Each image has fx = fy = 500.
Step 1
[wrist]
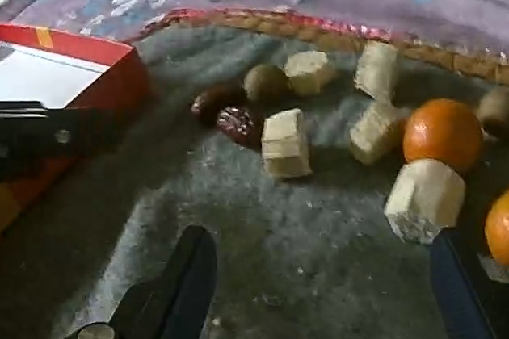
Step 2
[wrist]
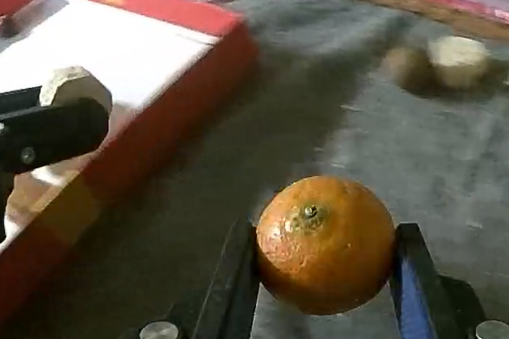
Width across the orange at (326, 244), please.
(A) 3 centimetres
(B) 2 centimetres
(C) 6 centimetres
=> (A) 3 centimetres
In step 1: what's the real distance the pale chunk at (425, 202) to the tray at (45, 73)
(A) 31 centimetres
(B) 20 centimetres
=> (A) 31 centimetres
